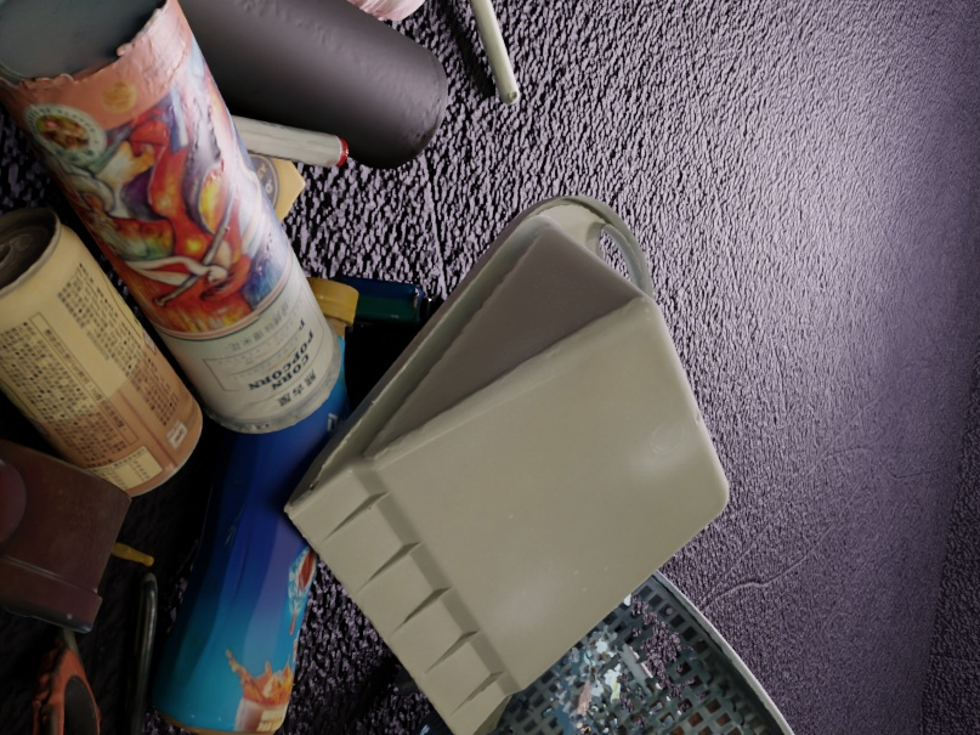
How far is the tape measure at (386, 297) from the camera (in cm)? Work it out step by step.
Opposite edges: (332, 280), (422, 288)
Real size ≈ 4.8 cm
Apparent size = √((422 - 332)² + (288 - 280)²) = 90 px
Focal length ≈ 1110 px
Depth = focal length · real size / apparent size = 1110 · 4.8 / 90 = 59.2 cm
